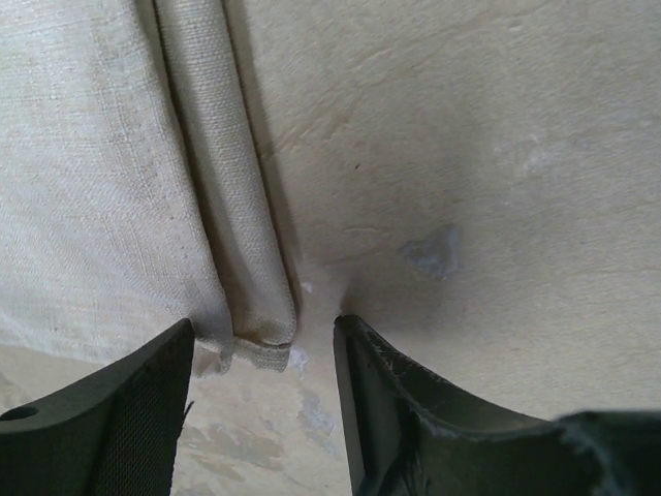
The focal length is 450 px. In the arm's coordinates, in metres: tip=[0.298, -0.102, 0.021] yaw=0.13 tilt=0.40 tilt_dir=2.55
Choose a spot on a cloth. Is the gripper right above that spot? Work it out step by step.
Cloth: at (31, 243)
Spot straight below the gripper: (277, 315)
Offset right in the image ≈ -0.101 m
Offset up in the image ≈ 0.010 m
Image right, in the arm's axes = (cos(yaw), sin(yaw)) = (cos(0.13), sin(0.13)) = (0.992, 0.130)
Image up, in the arm's axes = (-sin(yaw), cos(yaw)) = (-0.130, 0.992)
Move = offset right * image right + offset up * image up = -0.101 * (0.992, 0.130) + 0.010 * (-0.130, 0.992) = (-0.101, -0.003) m
New position = tip + move = (0.298, -0.102) + (-0.101, -0.003) = (0.197, -0.105) m
Length of the move = sqrt((-0.101)^2 + (-0.003)^2) = 0.101 m
Lined up (within 0.02 m)? 0.101 >= 0.02, so no
